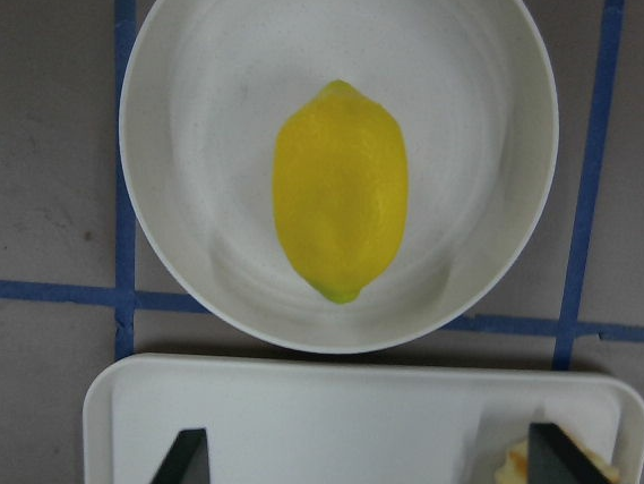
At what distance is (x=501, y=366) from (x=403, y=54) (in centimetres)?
17.3

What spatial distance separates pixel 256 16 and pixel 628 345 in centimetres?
26.0

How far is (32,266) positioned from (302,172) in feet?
0.53

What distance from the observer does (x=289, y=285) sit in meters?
0.27

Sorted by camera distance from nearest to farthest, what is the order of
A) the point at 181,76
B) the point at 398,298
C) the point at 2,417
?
the point at 181,76
the point at 398,298
the point at 2,417

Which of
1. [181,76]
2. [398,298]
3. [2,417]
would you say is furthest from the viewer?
[2,417]

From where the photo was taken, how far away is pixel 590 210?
27.1 centimetres

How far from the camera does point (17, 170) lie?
26.1cm

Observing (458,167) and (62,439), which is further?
(62,439)

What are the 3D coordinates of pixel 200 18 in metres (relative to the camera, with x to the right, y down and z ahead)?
(-0.055, -0.101, 0.239)

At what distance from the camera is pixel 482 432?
0.954 ft

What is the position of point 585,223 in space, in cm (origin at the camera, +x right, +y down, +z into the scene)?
(13.7, -0.9, 27.2)

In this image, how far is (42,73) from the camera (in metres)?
0.25

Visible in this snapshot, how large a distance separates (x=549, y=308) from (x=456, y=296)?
6.3cm

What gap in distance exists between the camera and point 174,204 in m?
0.25

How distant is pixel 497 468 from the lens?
29.5cm

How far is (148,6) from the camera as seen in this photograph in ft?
0.81

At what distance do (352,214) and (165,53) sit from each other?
11.5 cm

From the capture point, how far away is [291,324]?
260 millimetres

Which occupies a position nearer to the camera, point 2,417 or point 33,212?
point 33,212

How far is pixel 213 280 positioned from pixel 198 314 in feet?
0.11

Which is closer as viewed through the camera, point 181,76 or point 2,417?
point 181,76

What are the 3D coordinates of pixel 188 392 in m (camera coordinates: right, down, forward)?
(-0.072, 0.082, 0.283)
